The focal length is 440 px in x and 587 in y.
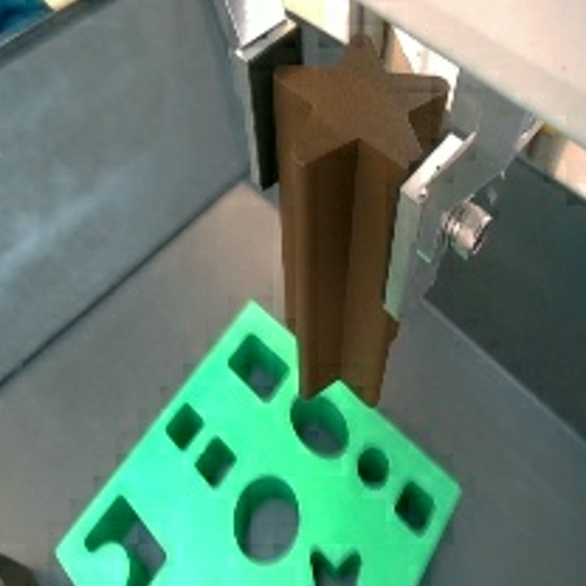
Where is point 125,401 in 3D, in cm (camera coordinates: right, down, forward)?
(-16.9, 8.3, 44.7)

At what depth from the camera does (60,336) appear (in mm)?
488

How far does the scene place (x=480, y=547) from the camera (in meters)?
0.361

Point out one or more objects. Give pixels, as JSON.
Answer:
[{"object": "peg", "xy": [339, 226]}]

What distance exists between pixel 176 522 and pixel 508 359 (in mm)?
329

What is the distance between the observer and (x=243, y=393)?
390 millimetres

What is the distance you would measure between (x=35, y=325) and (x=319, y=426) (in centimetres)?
31.4

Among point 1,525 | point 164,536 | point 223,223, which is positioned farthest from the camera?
point 223,223

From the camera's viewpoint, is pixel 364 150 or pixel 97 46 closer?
pixel 364 150

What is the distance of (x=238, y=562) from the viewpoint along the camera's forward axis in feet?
1.066

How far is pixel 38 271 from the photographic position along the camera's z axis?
0.473m

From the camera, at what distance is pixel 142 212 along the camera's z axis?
0.529m

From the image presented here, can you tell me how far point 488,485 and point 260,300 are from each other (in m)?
0.271

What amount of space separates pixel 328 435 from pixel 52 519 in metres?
0.256

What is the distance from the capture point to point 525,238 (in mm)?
359

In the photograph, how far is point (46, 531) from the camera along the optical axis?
0.391 m

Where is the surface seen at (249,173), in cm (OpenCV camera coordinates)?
(-5.8, -11.9, 59.4)

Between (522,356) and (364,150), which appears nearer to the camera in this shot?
(364,150)
